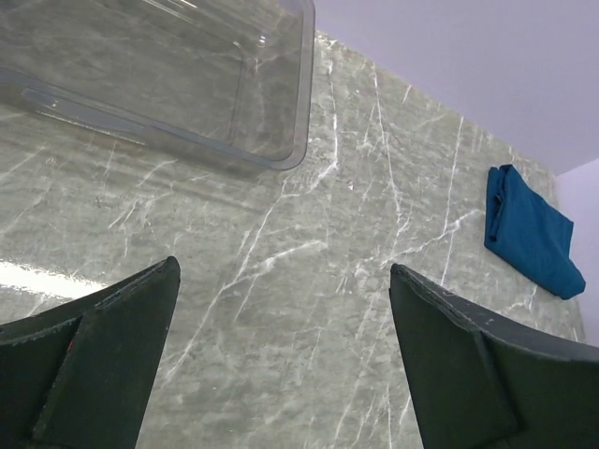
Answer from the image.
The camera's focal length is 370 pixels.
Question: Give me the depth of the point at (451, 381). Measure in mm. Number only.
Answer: 90

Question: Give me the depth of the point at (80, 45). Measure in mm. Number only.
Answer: 414

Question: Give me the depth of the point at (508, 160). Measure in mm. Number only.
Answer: 813

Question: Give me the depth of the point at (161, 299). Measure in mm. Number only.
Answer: 130

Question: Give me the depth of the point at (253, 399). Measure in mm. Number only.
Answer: 382

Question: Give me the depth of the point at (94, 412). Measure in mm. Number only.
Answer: 90

